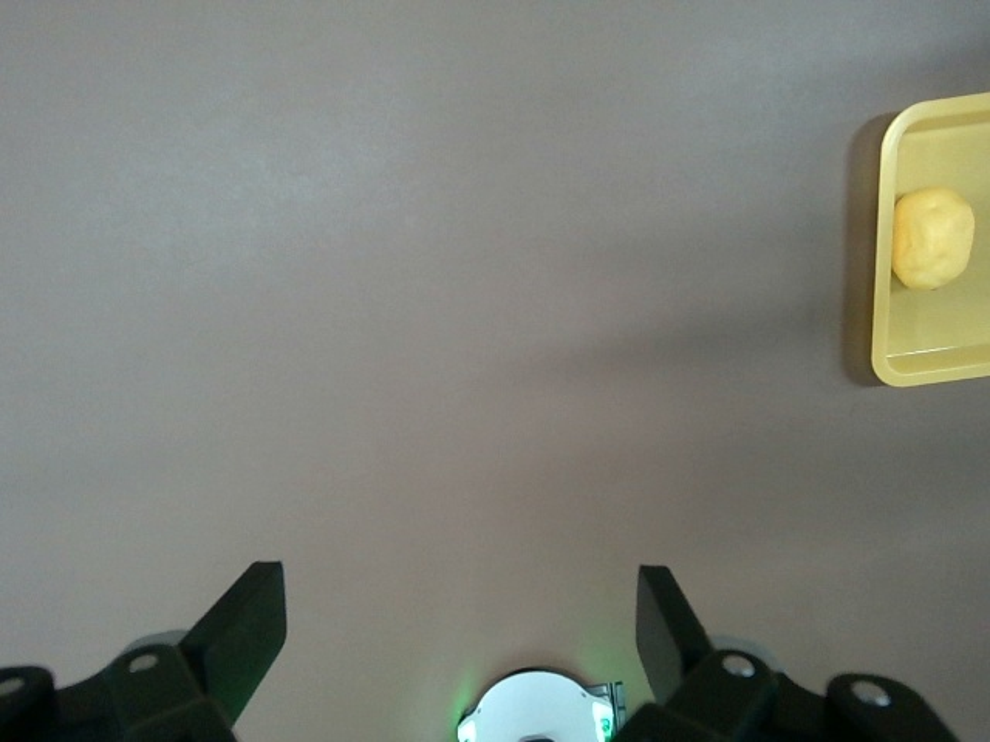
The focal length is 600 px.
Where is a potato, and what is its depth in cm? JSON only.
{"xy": [931, 235], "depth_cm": 53.7}
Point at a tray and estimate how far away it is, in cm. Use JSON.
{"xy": [944, 367], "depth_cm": 59.3}
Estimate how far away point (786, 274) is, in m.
0.576
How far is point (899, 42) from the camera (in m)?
0.523
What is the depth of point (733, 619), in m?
0.677
